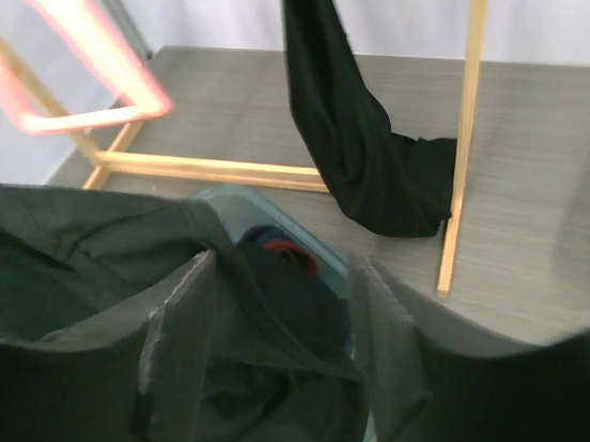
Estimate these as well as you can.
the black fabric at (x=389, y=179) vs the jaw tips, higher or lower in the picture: higher
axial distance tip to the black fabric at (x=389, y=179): 17.2 centimeters
